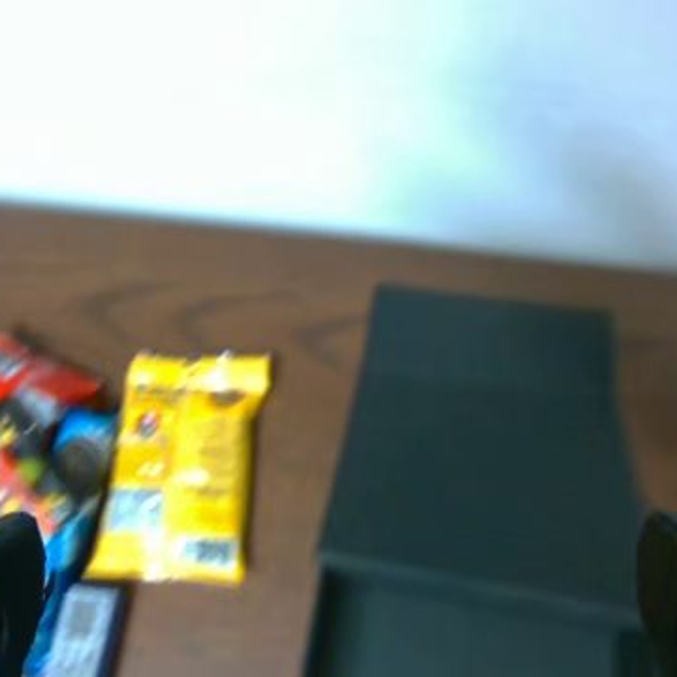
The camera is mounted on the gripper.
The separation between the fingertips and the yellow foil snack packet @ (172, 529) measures 36.6 centimeters.
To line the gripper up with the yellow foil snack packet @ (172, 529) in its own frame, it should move 11.4 centimeters to the left and 23.1 centimeters down.
